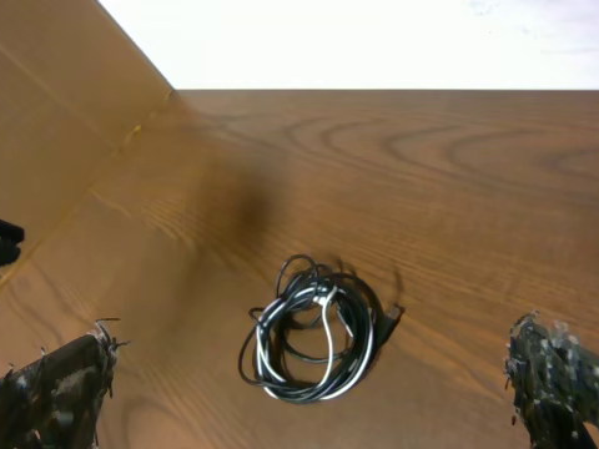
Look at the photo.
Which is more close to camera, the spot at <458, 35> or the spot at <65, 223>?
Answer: the spot at <458, 35>
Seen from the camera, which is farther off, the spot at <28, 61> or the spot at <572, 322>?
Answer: the spot at <28, 61>
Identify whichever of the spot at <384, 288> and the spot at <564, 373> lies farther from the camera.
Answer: the spot at <384, 288>
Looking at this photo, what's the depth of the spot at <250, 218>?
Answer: ~600 mm
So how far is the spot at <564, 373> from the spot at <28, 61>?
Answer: ~1044 mm
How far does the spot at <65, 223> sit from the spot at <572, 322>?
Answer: ~963 mm
